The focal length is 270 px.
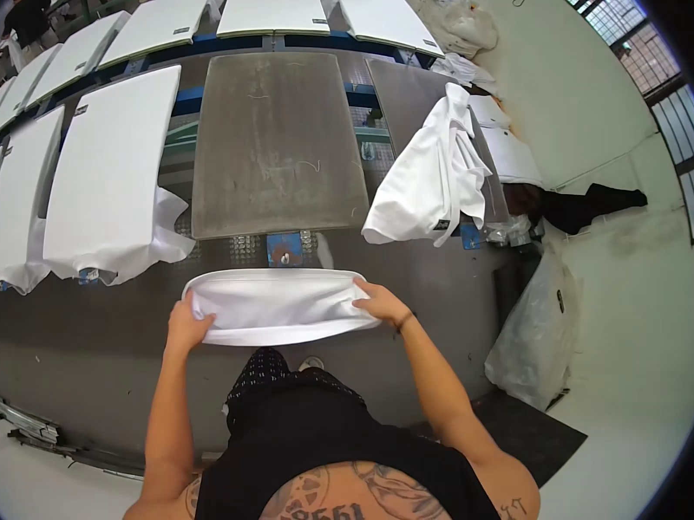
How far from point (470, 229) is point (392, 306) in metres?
0.368

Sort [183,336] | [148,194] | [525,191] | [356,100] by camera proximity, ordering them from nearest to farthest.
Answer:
[183,336] → [148,194] → [356,100] → [525,191]

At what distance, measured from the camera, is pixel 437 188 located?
26.20 inches

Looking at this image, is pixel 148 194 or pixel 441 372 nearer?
pixel 441 372

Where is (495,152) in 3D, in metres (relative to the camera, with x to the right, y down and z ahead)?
(1.168, -0.818, 1.714)

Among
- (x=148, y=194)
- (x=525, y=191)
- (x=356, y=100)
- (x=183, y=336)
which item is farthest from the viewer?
(x=525, y=191)

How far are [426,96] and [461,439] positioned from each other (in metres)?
0.910

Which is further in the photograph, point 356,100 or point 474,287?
point 474,287

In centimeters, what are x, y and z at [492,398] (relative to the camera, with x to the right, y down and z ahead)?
(99.3, 90.6, 140.9)

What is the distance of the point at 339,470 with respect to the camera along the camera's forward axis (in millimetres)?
185

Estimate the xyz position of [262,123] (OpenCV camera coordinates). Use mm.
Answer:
(-203, -344, 581)

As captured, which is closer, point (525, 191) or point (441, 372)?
point (441, 372)

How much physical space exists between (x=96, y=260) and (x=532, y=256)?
228.0 cm

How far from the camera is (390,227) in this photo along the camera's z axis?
0.632 metres

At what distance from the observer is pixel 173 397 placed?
0.315m

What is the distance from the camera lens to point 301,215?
56.9 cm

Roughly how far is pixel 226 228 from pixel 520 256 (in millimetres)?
1927

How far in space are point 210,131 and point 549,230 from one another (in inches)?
92.35

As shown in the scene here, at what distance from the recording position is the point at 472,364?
161.2 cm

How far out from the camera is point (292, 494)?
15.0 cm

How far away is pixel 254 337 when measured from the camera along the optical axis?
18.59 inches

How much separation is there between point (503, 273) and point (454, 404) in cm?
165.6

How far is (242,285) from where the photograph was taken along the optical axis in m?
0.529
